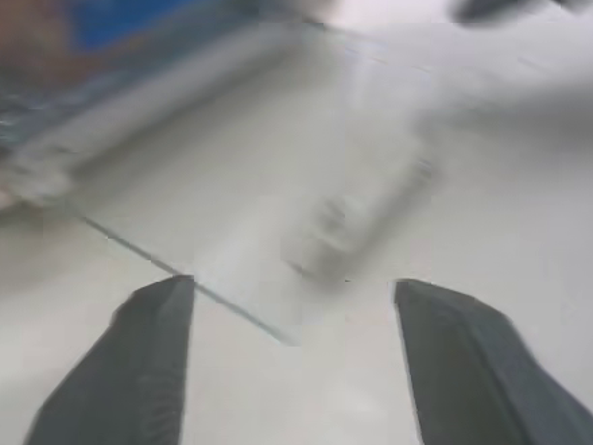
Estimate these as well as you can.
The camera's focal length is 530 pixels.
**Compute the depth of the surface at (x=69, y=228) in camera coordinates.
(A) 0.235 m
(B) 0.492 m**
A

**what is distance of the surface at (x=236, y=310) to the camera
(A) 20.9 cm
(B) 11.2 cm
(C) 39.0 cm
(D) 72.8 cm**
A

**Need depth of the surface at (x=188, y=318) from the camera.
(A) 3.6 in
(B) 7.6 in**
A

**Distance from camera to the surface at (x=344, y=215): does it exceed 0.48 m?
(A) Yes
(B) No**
B

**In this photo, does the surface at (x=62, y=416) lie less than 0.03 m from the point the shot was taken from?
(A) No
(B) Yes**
A

